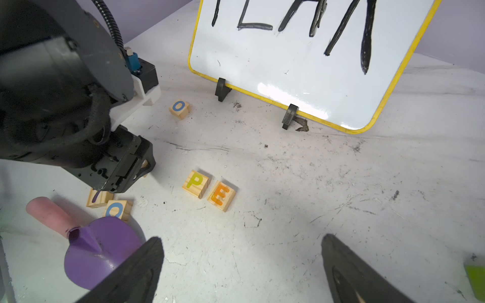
### Name the object, the whiteboard seen at column 271, row 62 or the purple trowel seen at column 103, row 243, that is closer to the gripper's fingertips.
the purple trowel

### the move from the block seen at column 196, row 184 to the purple trowel seen at column 103, row 243 in camera left/right, up/down, forward/back? Answer in centimeters. A rough figure will do.
left by 11 cm, down by 6 cm and back by 3 cm

